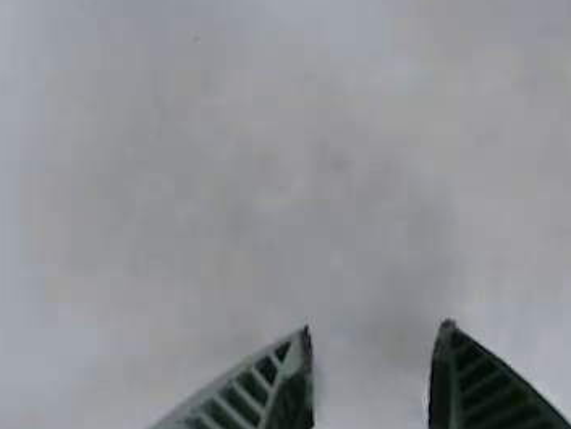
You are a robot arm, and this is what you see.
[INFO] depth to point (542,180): 0.128 m
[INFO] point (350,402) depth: 0.136 m
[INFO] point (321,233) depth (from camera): 0.136 m
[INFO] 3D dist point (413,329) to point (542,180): 0.036 m
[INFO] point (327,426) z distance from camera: 0.137 m
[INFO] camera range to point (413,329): 0.133 m
